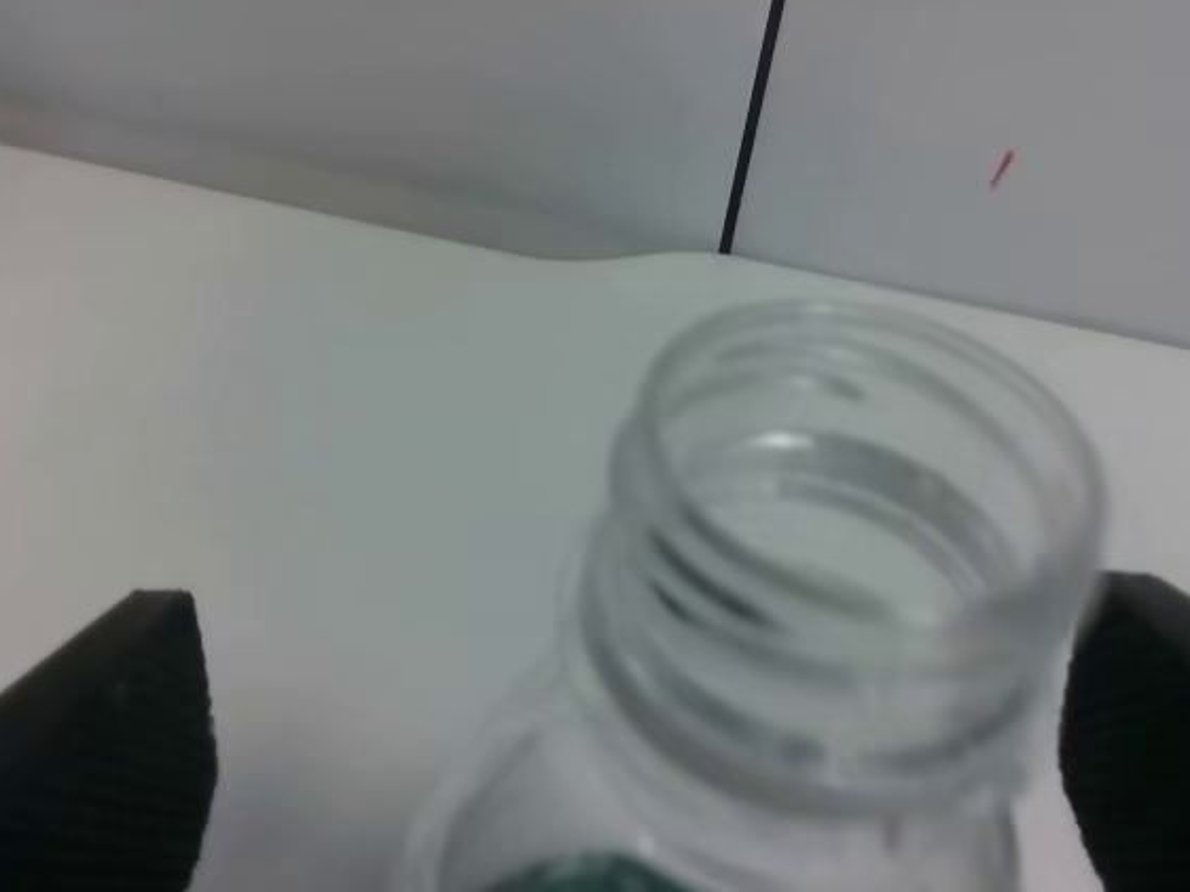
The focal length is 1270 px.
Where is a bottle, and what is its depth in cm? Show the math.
Position in the image: (841, 564)
Opposite edges: (575, 583), (1047, 703)
Apparent size = sqrt((1047 - 575)^2 + (703 - 583)^2) = 487 px
True size: about 10.9 cm
Depth = focal length * true size / apparent size = 1270 * 10.9 / 487 = 28.4 cm
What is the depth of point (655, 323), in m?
0.388
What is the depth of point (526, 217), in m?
0.424
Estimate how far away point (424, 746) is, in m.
0.258
